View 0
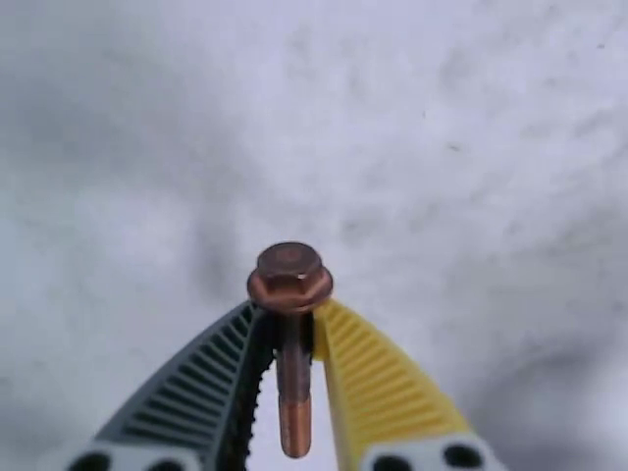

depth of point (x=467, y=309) About 17.6 cm
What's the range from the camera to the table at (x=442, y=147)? About 13.9 cm
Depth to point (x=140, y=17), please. About 12.0 cm
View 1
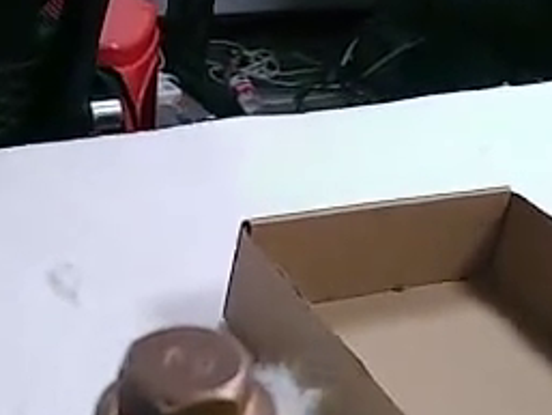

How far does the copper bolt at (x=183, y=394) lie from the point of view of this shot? About 11.2 cm
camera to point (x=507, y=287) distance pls About 51.0 cm
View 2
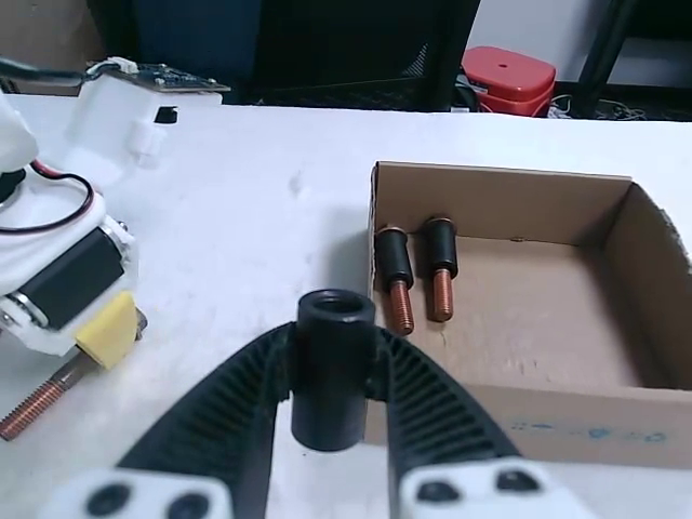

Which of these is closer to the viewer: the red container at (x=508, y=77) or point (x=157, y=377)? Point (x=157, y=377)
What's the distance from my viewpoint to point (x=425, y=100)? About 81.1 cm
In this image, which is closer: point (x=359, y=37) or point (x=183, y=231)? Point (x=183, y=231)
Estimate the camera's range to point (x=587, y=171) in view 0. About 14.3 cm
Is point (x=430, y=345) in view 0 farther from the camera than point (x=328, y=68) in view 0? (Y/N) Y
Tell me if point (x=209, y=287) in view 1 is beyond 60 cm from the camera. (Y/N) N
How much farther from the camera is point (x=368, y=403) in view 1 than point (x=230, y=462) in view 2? 27.2 cm
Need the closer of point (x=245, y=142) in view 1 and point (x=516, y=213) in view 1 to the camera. Point (x=516, y=213) in view 1
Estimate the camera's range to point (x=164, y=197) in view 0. About 15.1 cm
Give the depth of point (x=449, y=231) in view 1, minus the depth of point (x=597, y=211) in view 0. 35.2 cm
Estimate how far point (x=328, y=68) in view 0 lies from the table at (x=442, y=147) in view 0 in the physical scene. About 4.3 cm
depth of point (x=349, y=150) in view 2 About 40.0 cm
